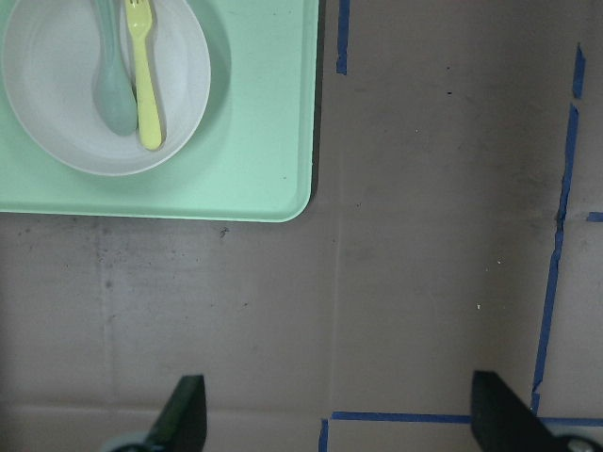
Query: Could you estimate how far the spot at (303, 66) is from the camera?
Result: About 43.1 cm.
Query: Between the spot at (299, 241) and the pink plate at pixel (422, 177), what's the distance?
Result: Not in the image.
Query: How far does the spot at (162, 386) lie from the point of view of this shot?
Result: About 49.5 cm.
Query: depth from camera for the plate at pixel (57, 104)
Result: About 43.6 cm.
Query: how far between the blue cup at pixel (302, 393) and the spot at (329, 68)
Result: No blue cup in this image.
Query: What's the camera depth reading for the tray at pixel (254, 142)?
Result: About 44.4 cm.
